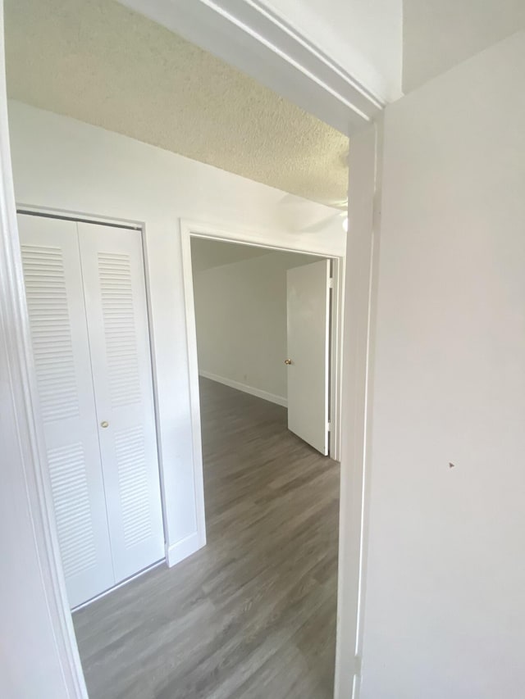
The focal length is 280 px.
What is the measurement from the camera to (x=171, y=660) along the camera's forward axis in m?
1.28

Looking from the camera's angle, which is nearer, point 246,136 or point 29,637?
point 29,637

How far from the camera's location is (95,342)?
1.41m

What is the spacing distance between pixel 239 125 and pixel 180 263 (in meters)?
0.71

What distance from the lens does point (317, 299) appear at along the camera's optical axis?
2803 millimetres

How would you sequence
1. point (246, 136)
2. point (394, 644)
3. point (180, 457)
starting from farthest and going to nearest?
point (180, 457) → point (246, 136) → point (394, 644)

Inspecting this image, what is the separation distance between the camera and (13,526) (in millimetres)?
350

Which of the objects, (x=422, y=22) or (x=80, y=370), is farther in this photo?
(x=80, y=370)

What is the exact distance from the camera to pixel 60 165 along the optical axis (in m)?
1.24

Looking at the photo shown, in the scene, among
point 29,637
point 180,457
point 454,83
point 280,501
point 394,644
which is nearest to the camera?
point 29,637

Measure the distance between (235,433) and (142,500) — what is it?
6.27 feet

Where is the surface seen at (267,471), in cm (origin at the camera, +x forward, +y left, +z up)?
(269, -4, -115)

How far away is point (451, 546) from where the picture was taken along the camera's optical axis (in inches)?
26.5

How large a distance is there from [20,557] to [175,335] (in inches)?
51.8

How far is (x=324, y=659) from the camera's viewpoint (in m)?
1.27

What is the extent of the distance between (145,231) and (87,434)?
1074 mm

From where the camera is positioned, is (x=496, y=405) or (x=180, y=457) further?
(x=180, y=457)

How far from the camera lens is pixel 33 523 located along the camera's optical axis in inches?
14.6

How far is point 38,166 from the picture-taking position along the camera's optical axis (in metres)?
1.19

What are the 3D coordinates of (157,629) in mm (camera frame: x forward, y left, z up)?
(1407, 521, -1386)

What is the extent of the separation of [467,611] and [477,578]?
10 centimetres

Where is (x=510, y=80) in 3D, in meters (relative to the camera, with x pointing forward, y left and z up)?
(0.50, -0.44, 0.47)

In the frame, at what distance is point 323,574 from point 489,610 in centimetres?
128
